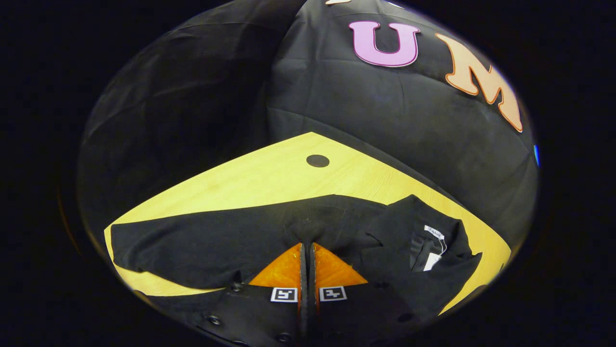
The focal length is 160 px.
Estimate the camera's range to point x=265, y=285. Answer in cm.

7.4 cm.

How long would a straight line from point x=375, y=123 to point x=265, y=285 be in cm?

58.3 cm.

Estimate the camera's range to point x=317, y=79. Answer in cm.

47.6 cm.

What is the depth value of point x=354, y=284 in cm?

7.4 cm.

Between point x=287, y=77 and point x=340, y=275, how far is it in cm?

77.5 cm.

